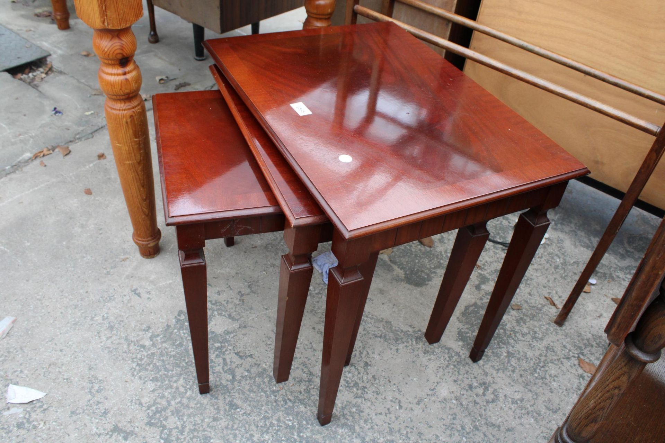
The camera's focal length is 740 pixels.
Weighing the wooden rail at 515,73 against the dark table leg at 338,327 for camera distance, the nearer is the dark table leg.
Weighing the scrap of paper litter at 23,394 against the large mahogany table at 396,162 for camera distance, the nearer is the large mahogany table.
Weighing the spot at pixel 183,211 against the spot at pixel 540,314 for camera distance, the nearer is the spot at pixel 183,211.
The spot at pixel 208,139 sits 1.56 m from the camera.
